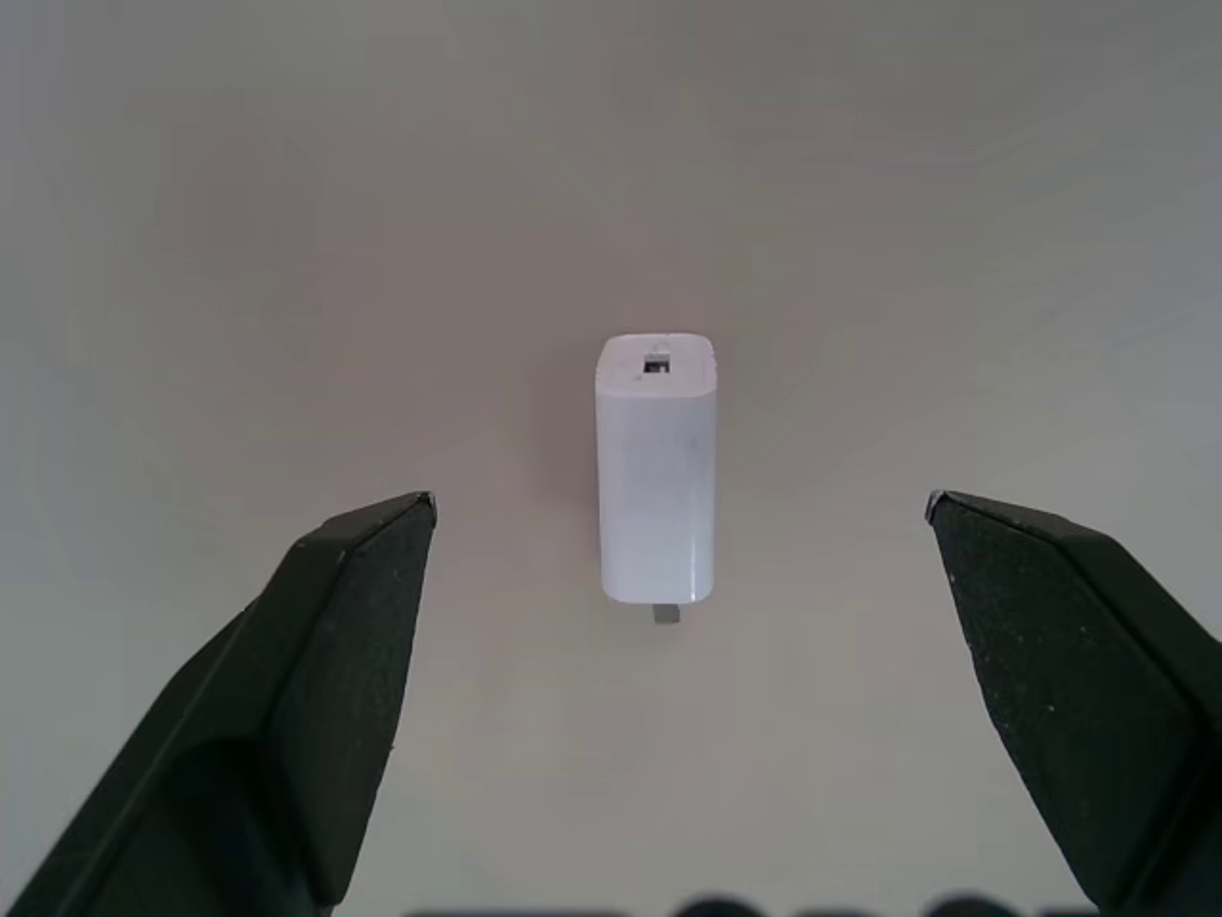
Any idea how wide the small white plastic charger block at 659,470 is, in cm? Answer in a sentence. The small white plastic charger block at 659,470 is approximately 2.4 cm in width.
